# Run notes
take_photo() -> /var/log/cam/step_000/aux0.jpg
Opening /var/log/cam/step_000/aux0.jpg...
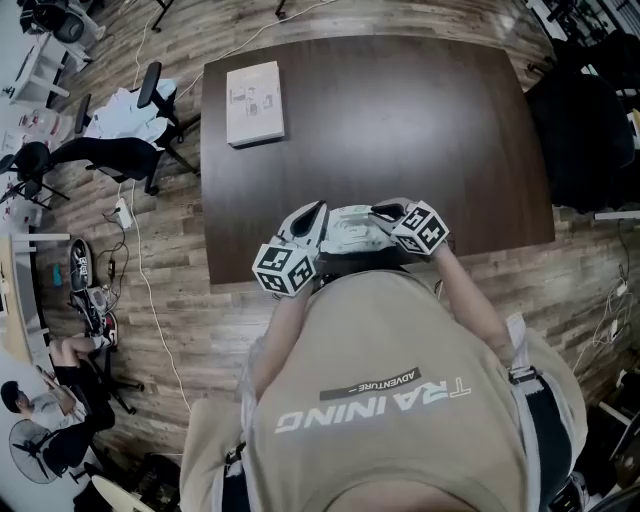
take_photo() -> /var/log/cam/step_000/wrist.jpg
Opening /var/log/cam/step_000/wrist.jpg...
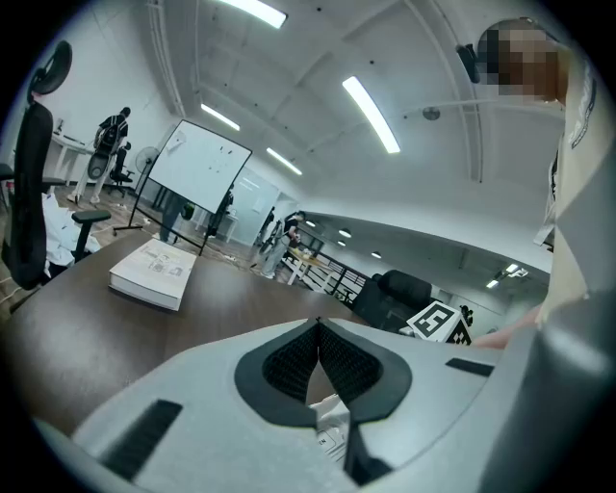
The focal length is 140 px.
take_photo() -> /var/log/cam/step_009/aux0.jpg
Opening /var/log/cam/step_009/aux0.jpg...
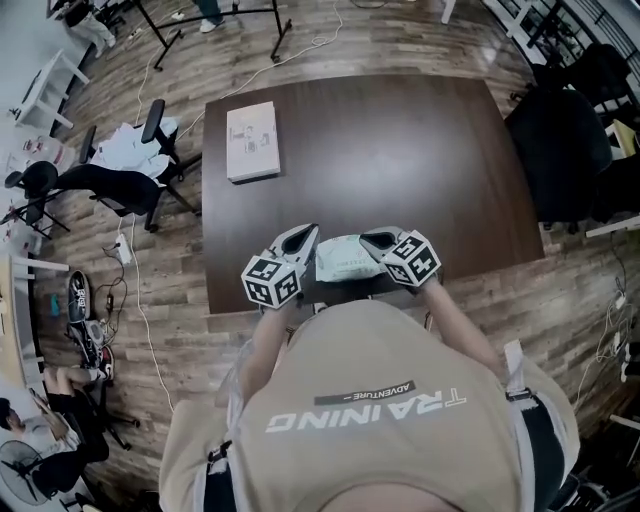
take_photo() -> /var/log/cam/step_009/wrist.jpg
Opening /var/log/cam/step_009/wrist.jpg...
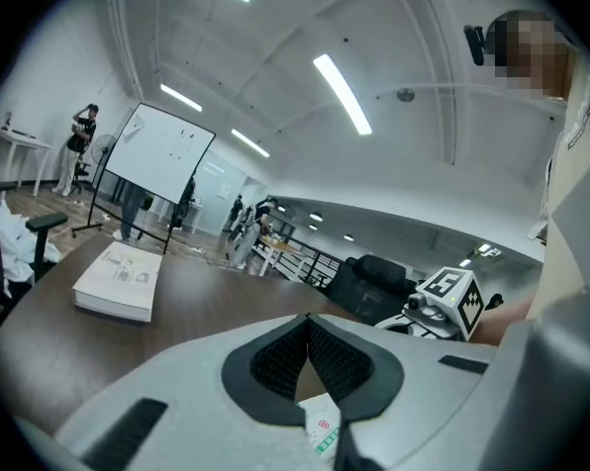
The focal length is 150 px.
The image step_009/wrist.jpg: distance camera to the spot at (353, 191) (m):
3.11
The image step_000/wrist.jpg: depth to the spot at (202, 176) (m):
1.43
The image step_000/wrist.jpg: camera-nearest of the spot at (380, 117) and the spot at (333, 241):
spot at (380, 117)
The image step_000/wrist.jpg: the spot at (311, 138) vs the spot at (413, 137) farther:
spot at (311, 138)
